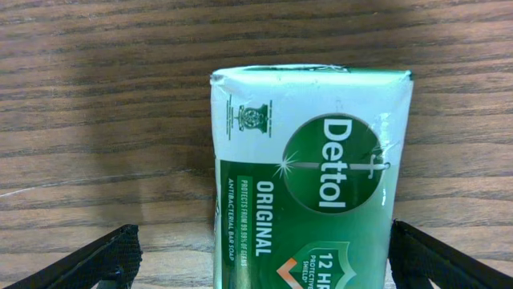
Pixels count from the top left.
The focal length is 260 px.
1. the 3d offset from hand to the soap bar seen at (312,160) in hand frame
(in centimetres)
Right: 1.5 centimeters, then up: 3.8 centimeters, then back: 1.1 centimeters
